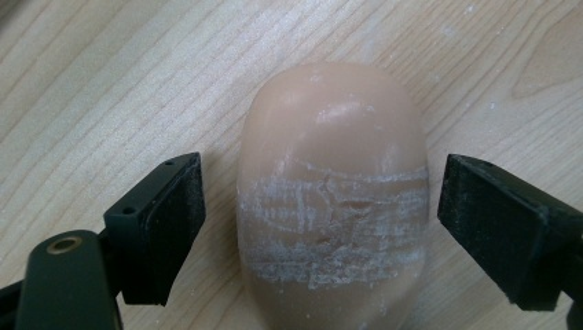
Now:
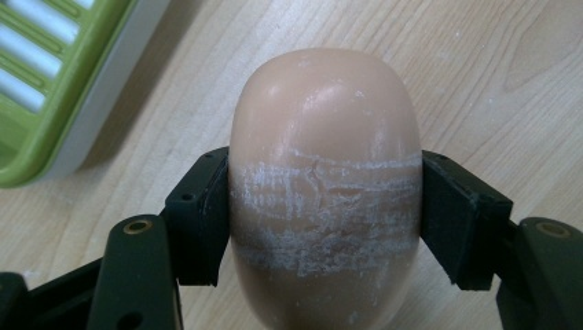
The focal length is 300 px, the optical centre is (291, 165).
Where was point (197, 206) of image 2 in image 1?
on the gripper
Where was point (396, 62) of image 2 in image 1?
[387, 27]
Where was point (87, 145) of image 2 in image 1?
out of view
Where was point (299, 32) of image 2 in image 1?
out of view
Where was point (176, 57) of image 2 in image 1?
out of view
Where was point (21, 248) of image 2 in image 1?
out of view
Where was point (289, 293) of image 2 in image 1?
moved
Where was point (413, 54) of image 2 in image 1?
[410, 21]
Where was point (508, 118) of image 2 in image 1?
[508, 133]
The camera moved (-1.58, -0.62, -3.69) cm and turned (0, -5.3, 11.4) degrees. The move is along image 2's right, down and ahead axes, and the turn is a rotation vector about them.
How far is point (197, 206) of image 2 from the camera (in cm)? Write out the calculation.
Same point in image 1: it moves with the camera, so can't triangulate
Estimated depth ≈ 6.3 cm
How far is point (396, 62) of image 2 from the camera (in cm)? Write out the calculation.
Same point in image 1: (387, 27)
Lens distortion: small
Corrected for the turn = (387, 27) rotated by (0, 5.3, -11.4) degrees = (388, 3)
Parallax in y = 3 - 62 = -59 px
Pixels from centre = 3 - 165 = -162 px
Depth = (focal length · move down - pixels from centre · move ahead) / parallax = (300 · (-0.62) - (-162) · (-3.69)) / (-59) = (-186 - 597.78) / (-59) = -783.78 / (-59) = 13.3 cm
